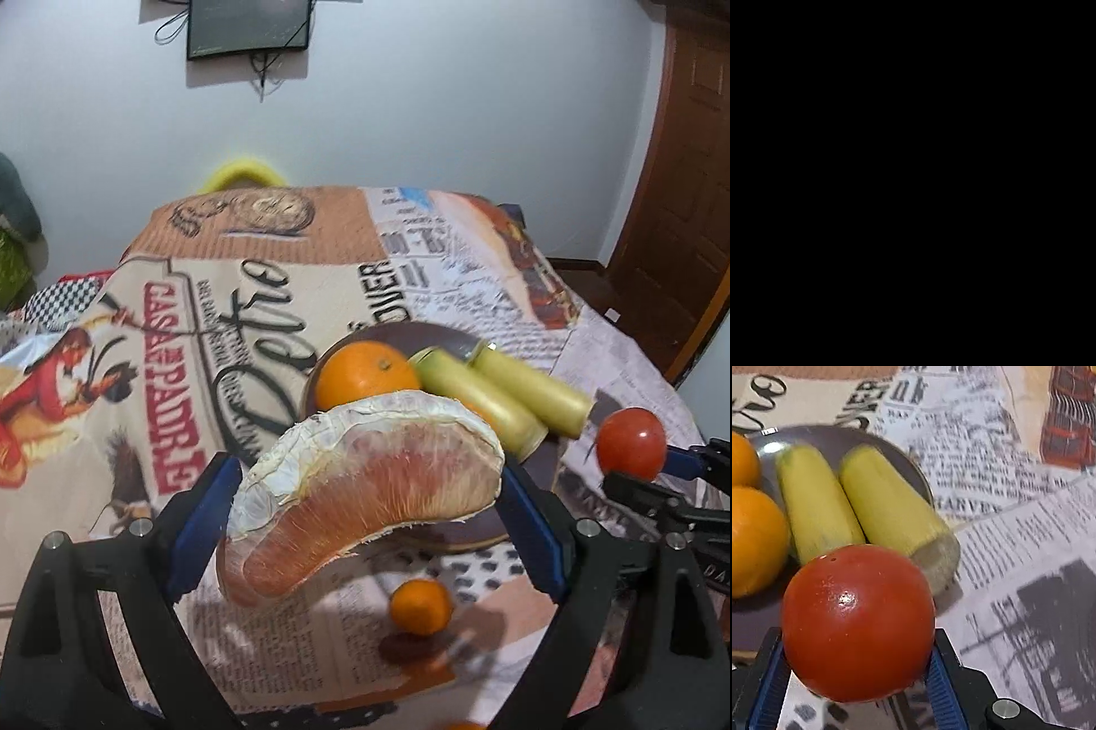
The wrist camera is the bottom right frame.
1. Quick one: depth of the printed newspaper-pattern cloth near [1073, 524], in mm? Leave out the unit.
235
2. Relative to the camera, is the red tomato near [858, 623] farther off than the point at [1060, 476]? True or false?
False
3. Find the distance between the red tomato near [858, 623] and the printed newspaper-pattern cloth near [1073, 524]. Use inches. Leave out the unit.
7.5
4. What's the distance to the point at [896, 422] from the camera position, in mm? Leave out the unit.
334
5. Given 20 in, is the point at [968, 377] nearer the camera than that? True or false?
True
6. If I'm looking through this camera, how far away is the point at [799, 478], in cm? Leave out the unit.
21.3
